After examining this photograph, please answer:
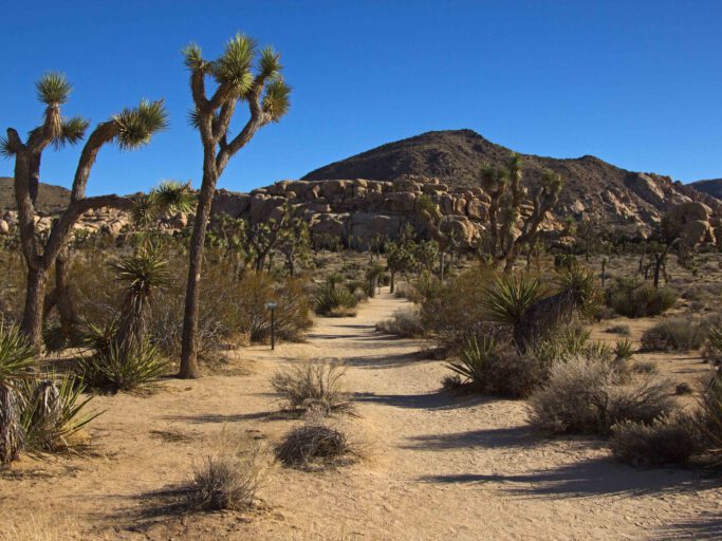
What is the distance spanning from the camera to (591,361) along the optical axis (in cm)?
925

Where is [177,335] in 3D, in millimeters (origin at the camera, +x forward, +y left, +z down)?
(13993, 4155, 1469)

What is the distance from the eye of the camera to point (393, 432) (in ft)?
29.8

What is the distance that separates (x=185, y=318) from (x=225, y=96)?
444 cm

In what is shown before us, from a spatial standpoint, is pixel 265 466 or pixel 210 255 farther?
pixel 210 255

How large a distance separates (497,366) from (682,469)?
4722 millimetres

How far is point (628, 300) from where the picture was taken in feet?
85.8

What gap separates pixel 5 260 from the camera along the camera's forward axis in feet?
63.7

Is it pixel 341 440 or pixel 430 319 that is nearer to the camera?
pixel 341 440

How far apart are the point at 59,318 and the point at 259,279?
623cm

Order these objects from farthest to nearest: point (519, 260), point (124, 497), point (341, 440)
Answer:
point (519, 260), point (341, 440), point (124, 497)

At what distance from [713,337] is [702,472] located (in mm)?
4891

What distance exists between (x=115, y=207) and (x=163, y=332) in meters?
3.30

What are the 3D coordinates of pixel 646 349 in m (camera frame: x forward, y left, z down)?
(17.00, -7.77, 2.15)

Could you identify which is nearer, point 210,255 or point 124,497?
point 124,497

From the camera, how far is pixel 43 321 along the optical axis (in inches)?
512

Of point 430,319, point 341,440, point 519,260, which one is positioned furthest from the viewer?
point 519,260

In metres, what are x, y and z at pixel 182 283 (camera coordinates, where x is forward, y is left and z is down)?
(14.82, 4.27, 0.32)

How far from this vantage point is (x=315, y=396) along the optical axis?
32.0 ft

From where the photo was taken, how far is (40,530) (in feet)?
15.5

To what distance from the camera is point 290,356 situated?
53.8 feet

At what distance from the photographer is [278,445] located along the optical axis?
25.1 feet

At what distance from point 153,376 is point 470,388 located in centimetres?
586
